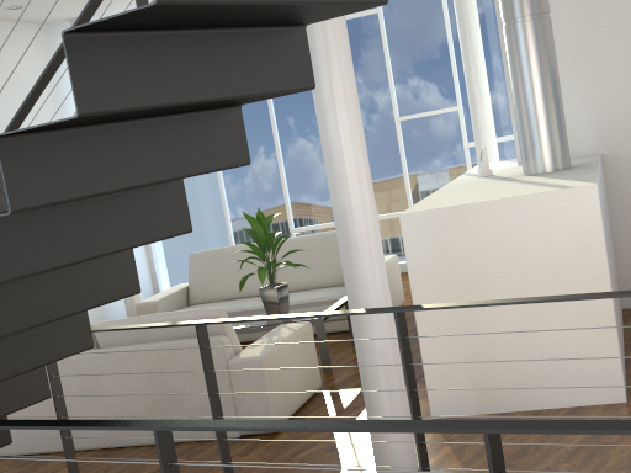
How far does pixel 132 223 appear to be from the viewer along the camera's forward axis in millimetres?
2983

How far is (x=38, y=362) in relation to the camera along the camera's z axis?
3278 millimetres

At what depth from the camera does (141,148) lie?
105 inches

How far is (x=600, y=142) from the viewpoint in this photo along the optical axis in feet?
19.5

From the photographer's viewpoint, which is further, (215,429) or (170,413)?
(170,413)

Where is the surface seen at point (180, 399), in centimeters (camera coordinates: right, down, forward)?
(-58, 71, 467)

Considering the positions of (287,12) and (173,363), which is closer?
(287,12)

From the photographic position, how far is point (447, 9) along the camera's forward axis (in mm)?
8622

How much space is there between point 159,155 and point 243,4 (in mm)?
602

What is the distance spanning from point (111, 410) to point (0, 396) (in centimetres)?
135

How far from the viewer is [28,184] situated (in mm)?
2336

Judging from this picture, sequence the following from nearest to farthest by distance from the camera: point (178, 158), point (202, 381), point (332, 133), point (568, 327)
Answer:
point (178, 158) < point (332, 133) < point (568, 327) < point (202, 381)

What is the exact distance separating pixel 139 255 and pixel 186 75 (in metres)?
7.00

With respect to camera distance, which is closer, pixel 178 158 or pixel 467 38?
pixel 178 158

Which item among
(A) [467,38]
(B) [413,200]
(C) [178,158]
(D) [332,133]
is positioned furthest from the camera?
(B) [413,200]

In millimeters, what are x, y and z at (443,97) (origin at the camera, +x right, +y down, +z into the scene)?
(984, -1074, 8723)

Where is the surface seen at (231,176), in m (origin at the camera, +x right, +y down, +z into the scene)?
(-0.72, -0.50, 9.24)

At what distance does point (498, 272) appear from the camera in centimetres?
432

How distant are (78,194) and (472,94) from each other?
5461mm

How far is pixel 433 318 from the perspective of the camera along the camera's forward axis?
4.41 meters

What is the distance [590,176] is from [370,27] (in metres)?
4.50

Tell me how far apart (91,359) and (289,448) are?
1.02 metres

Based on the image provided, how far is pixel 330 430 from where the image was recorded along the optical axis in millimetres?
1885
